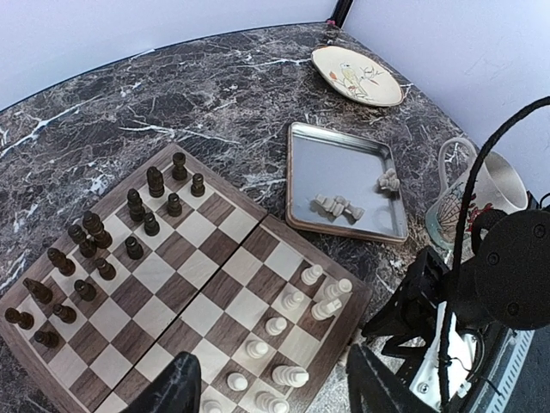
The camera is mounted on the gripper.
(1) Does the metal tray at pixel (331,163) sit on the left-hand side of the gripper in this picture?
A: No
B: Yes
Solution: A
(2) Does the board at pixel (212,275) sit on the left-hand side of the gripper in this picture?
A: Yes
B: No
Solution: A
(3) Still short of the metal tray after the jaws advance 10 centimeters straight ahead?
A: Yes
B: No
Solution: A
(4) Ignoring left-right and up-down, how far ahead of the fingers along the gripper's axis is the board?
A: 8 centimeters
B: 2 centimeters
C: 4 centimeters
D: 16 centimeters
Solution: D
